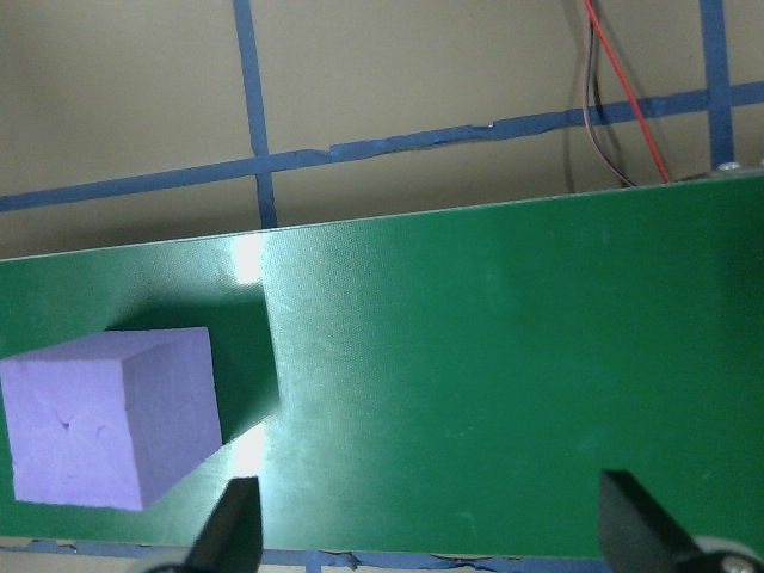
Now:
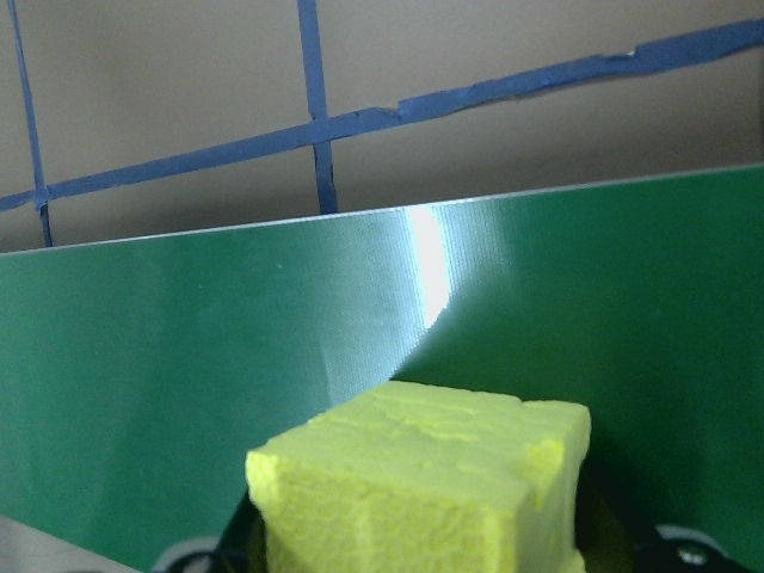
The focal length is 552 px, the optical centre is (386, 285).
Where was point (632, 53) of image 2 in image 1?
[491, 125]
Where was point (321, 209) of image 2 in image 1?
[262, 225]
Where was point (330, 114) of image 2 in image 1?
[271, 152]
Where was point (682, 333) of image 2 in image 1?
[538, 288]
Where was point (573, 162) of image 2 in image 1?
[456, 194]
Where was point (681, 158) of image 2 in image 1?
[522, 192]
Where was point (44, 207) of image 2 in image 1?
out of view
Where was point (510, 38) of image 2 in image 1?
[412, 109]
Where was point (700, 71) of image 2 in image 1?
[530, 139]
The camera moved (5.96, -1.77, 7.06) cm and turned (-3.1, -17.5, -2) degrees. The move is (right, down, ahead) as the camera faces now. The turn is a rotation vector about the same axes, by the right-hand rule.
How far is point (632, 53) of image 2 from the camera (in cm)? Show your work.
Same point in image 1: (491, 125)
Lens distortion: small
Corrected for the turn = (491, 125) rotated by (3.1, 17.5, 2) degrees = (694, 78)
Parallax in x = 694 − 632 = 62 px
Pixels from centre = 694 − 386 = 308 px
Depth = (focal length × move right − pixels from centre × move ahead) / parallax = (552 × 5.96 − 308 × 7.06) / 62 = (3289.92 − 2174.48) / 62 = 1115.44 / 62 = 18.0 cm
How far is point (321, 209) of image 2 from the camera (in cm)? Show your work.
Same point in image 1: (262, 225)
Lens distortion: small
Corrected for the turn = (262, 225) rotated by (3.1, 17.5, 2) degrees = (435, 195)
Parallax in x = 435 − 321 = 114 px
Pixels from centre = 435 − 386 = 49 px
Depth = (focal length × move right − pixels from centre × move ahead) / parallax = (552 × 5.96 − 49 × 7.06) / 114 = (3289.92 − 345.94) / 114 = 2943.98 / 114 = 25.8 cm
